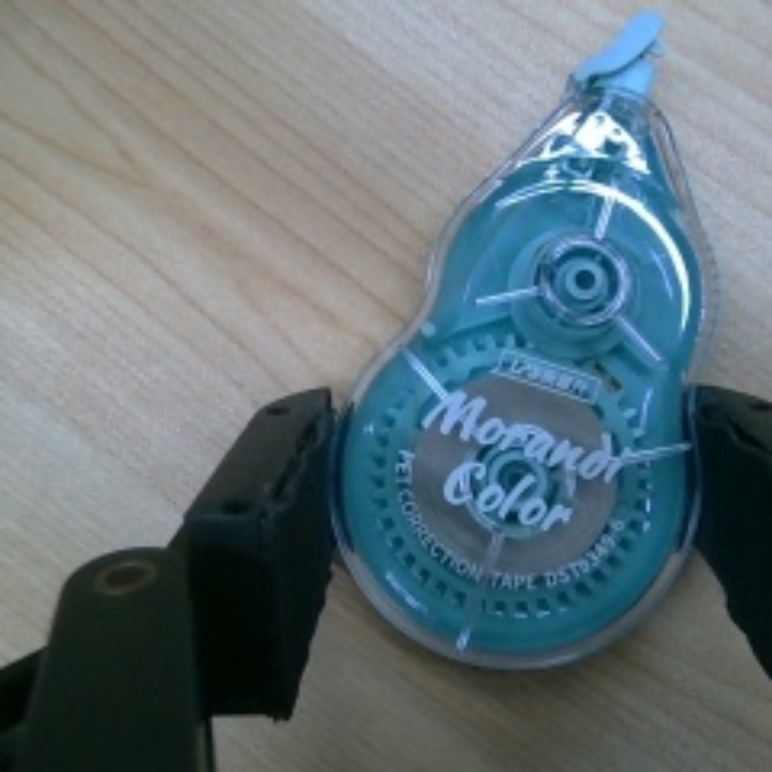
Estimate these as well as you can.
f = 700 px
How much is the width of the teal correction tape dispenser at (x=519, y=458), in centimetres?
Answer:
I'd estimate 3.5 centimetres.
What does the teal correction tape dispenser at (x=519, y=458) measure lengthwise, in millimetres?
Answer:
Estimated 66 millimetres.
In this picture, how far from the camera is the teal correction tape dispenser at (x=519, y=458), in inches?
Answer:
Its depth is about 3.2 inches.
